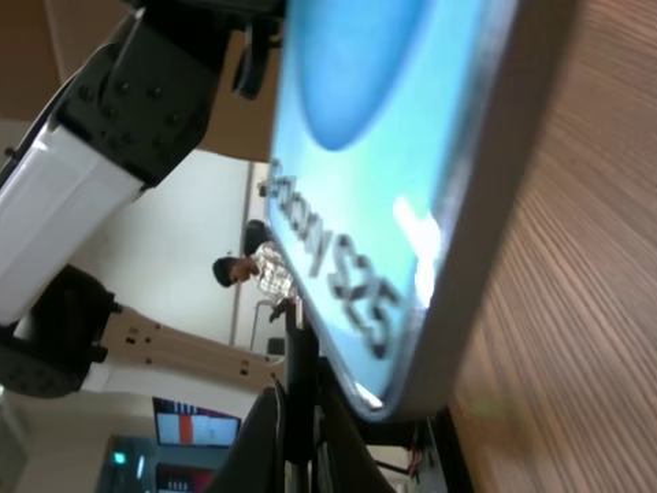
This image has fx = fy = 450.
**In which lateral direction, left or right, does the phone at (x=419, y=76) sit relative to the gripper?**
The answer is right.

